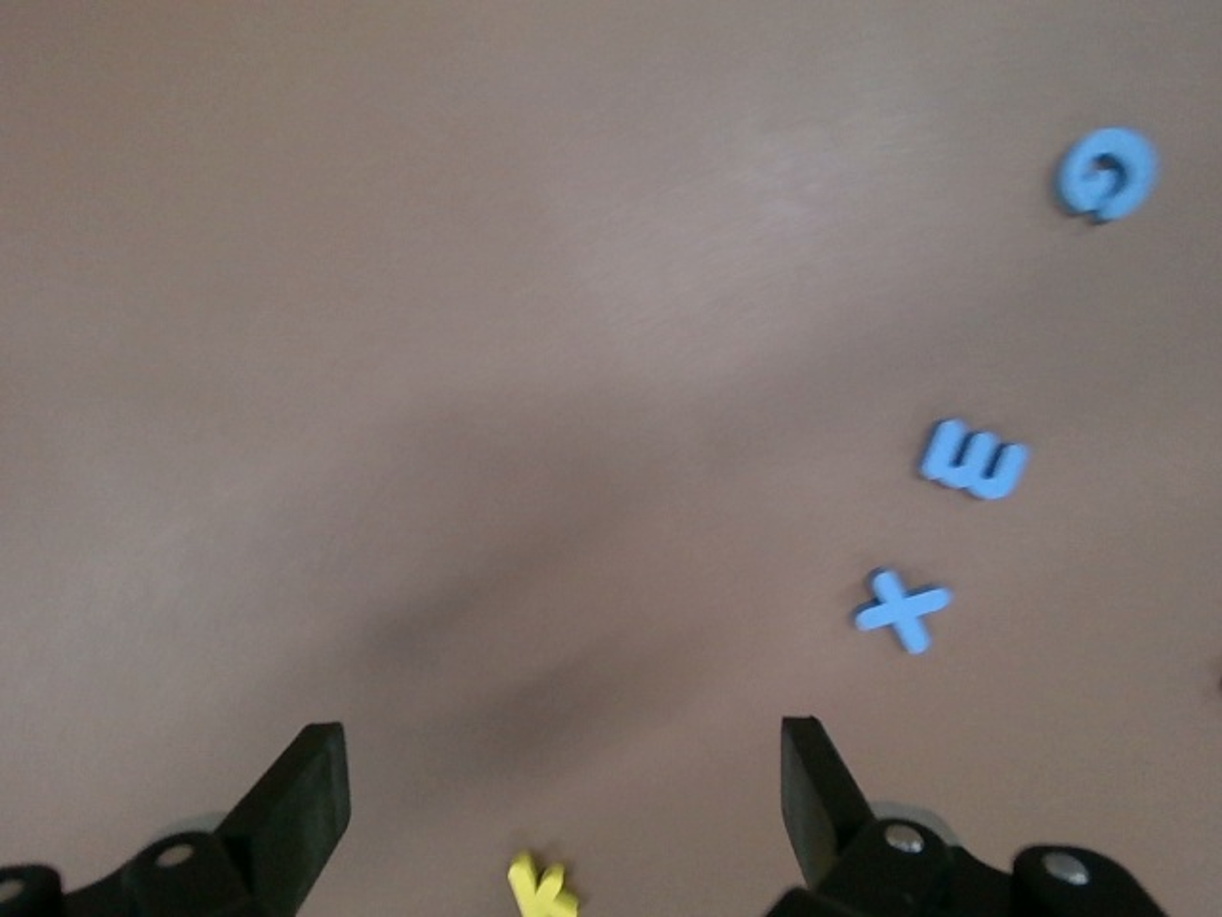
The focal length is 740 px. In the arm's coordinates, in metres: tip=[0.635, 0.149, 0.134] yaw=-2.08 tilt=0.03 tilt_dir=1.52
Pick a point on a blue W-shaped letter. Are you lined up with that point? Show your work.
Blue W-shaped letter: pixel (965, 459)
Spot straight below the gripper: (595, 564)
Error right in the picture ≈ 0.146 m
Error up in the picture ≈ 0.042 m
Picture right, in the arm's axes = (cos(yaw), sin(yaw)) = (cos(-2.08), sin(-2.08)) = (-0.487, -0.873)
Picture up, in the arm's axes = (-sin(yaw), cos(yaw)) = (0.873, -0.487)
Move = error right · picture right + error up · picture up = 0.146 · (-0.487, -0.873) + 0.042 · (0.873, -0.487) = (-0.034, -0.148) m
Goal = tip + move = (0.635, 0.149) + (-0.034, -0.148) = (0.601, 0.001) m
Length of the move = √((-0.034)² + (-0.148)²) = 0.152 m
Lined up (within 0.02 m)? 0.152 ≥ 0.02, so no
